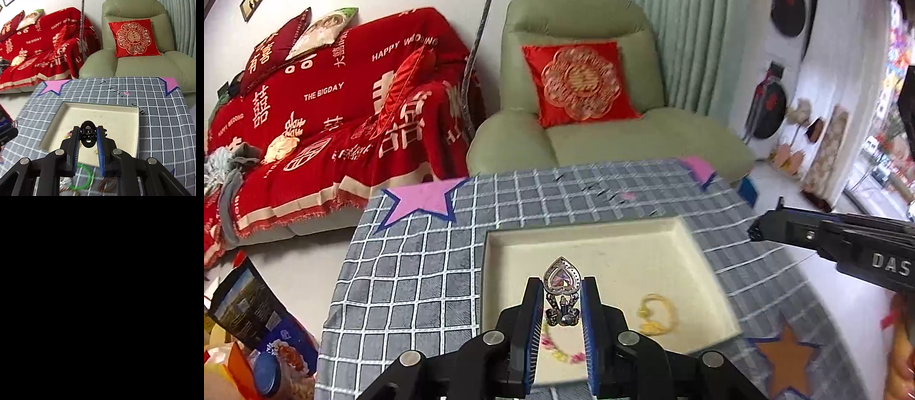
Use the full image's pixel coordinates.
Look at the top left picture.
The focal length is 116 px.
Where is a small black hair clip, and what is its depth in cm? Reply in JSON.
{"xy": [88, 136], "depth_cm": 11.3}
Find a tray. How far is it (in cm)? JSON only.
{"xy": [130, 123], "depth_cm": 35.7}
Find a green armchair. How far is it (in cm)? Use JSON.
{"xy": [137, 62], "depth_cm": 78.8}
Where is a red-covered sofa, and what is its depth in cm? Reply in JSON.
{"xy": [45, 51], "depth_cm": 146.0}
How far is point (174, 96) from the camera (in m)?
0.379
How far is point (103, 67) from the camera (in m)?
0.765
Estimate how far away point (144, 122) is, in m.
0.346
